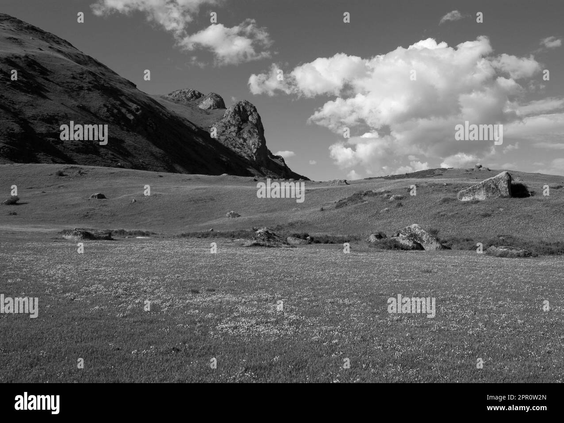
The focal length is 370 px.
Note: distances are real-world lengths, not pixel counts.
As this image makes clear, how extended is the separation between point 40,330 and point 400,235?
157 ft

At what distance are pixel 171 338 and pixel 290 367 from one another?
4.70m

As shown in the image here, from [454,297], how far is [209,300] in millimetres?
13536

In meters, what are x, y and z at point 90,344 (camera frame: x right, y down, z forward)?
(-6.23, 4.33, 11.91)

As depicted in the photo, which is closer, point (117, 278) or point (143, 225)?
point (117, 278)

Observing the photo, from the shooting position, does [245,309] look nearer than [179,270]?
Yes

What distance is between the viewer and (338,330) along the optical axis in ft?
46.5

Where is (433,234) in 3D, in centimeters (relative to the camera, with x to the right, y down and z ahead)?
(2318, 356, 5611)

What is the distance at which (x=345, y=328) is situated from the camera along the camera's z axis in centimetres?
1440

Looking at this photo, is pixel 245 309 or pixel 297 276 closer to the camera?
pixel 245 309

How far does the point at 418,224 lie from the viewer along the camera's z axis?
63585 mm

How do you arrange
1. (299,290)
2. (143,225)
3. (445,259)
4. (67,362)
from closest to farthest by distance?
(67,362), (299,290), (445,259), (143,225)

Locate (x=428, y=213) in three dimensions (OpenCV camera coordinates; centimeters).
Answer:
(2693, 30, 6735)

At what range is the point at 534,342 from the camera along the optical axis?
12985 millimetres

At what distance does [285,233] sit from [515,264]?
37.1 m

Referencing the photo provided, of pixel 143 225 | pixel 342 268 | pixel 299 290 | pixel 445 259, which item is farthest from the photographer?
pixel 143 225

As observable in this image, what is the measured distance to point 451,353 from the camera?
39.2ft

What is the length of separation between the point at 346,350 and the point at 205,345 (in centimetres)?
470

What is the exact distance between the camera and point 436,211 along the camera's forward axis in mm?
66978

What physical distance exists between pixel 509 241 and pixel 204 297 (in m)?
46.8

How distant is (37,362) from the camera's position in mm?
10521

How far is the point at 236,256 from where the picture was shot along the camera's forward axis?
1511 inches

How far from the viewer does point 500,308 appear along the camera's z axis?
18.0 metres
